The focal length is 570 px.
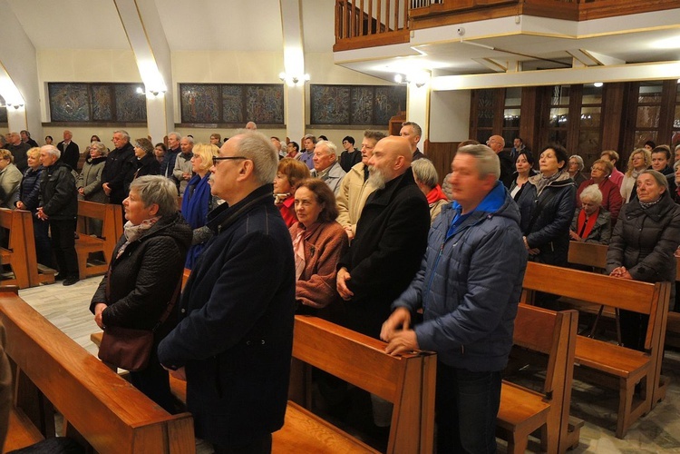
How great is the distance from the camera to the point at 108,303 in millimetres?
2730

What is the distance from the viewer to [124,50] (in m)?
14.7

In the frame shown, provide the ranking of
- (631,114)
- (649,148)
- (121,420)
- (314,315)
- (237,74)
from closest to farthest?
(121,420)
(314,315)
(649,148)
(631,114)
(237,74)

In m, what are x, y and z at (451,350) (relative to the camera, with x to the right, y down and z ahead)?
(0.45, 0.49, 2.29)

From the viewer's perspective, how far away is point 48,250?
6.87 metres

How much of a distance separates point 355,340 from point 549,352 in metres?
1.14

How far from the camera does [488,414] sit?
7.63 feet

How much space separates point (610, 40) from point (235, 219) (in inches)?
273

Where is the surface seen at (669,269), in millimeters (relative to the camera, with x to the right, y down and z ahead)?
(2151, 275, 3721)

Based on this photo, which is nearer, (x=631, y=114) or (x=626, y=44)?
(x=626, y=44)

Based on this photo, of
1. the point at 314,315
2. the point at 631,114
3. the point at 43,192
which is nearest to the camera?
the point at 314,315

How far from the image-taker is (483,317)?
2148 mm

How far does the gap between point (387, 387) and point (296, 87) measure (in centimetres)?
1214

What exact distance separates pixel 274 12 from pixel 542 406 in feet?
39.9

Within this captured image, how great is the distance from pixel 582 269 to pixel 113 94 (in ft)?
42.9

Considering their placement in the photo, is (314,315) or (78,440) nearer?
(78,440)

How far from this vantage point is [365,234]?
2896mm

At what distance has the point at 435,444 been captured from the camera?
2.80 metres

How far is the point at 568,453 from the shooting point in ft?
10.2

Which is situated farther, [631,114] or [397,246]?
[631,114]

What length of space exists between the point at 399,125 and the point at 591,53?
139 inches

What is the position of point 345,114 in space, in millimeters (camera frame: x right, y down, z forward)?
(147, -2799, 14250)

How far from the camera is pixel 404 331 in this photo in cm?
225
